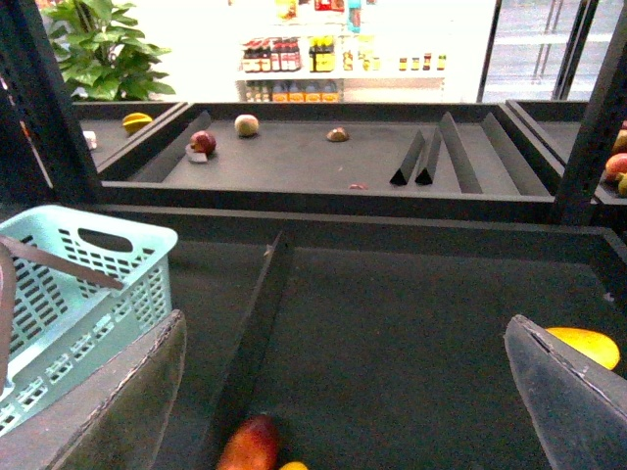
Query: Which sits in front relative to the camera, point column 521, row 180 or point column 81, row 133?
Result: Point column 81, row 133
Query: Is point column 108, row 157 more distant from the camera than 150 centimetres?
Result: Nope
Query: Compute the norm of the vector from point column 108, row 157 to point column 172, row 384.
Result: About 121.1 centimetres
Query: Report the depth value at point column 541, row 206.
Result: About 82.8 centimetres
